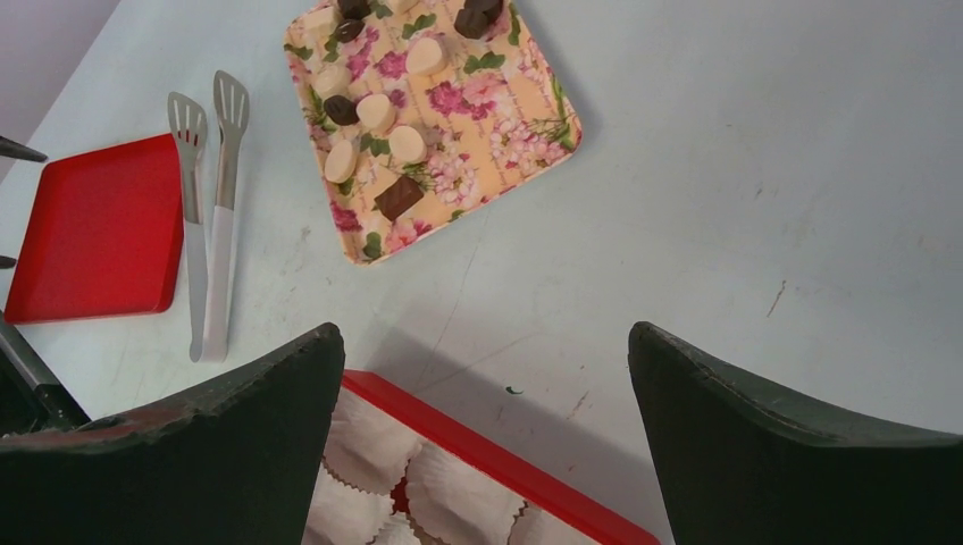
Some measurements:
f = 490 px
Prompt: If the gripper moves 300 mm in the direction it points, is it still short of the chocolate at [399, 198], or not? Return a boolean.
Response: False

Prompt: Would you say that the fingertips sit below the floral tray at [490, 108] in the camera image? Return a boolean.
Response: True.

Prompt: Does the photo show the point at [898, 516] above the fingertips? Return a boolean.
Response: False.

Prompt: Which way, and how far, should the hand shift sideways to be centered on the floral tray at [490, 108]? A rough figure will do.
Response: Right: 4 mm.

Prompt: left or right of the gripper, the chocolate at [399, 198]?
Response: Left.

